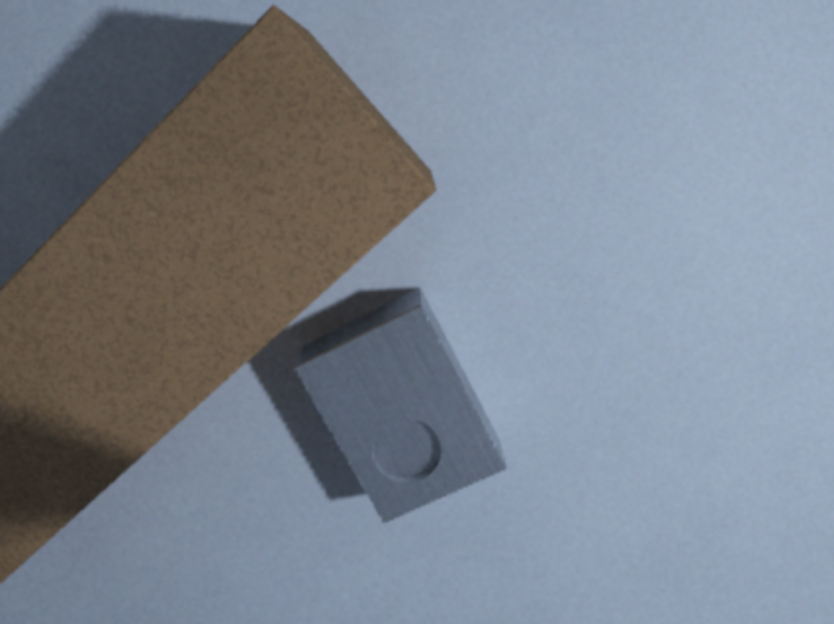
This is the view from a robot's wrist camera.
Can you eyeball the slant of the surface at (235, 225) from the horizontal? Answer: 0°
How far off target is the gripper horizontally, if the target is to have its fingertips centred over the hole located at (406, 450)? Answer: 0.7 inches
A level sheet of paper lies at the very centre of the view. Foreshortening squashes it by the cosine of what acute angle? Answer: 14°
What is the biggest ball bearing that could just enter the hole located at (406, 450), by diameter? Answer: 0.9 inches
